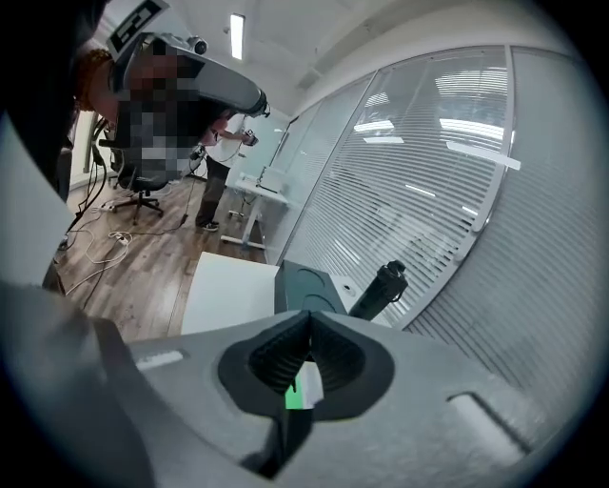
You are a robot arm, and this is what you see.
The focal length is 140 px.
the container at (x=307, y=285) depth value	0.34 metres
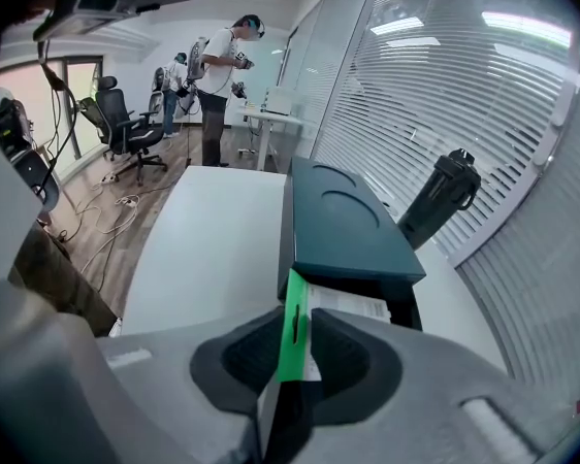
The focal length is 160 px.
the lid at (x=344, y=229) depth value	0.15 metres
